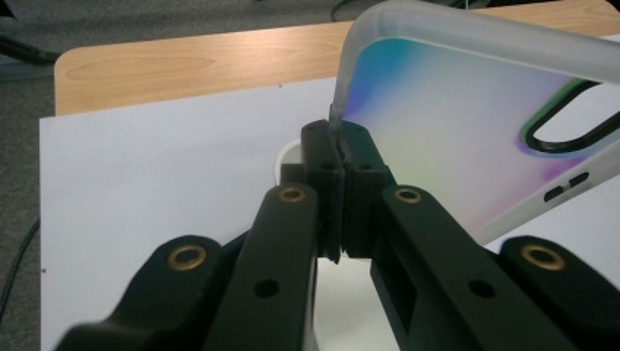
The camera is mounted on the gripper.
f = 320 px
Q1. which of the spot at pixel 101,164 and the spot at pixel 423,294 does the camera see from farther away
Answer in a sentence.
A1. Between the spot at pixel 101,164 and the spot at pixel 423,294, the object deeper in the scene is the spot at pixel 101,164.

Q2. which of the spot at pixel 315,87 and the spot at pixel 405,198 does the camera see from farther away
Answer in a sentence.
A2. Between the spot at pixel 315,87 and the spot at pixel 405,198, the object deeper in the scene is the spot at pixel 315,87.

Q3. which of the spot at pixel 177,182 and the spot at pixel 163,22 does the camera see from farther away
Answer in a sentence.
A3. Between the spot at pixel 177,182 and the spot at pixel 163,22, the object deeper in the scene is the spot at pixel 163,22.

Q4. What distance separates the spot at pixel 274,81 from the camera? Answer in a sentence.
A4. From the lens, the spot at pixel 274,81 is about 33.9 centimeters away.

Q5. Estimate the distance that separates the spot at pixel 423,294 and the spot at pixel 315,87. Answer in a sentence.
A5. The direct distance between the spot at pixel 423,294 and the spot at pixel 315,87 works out to 27.9 centimeters.

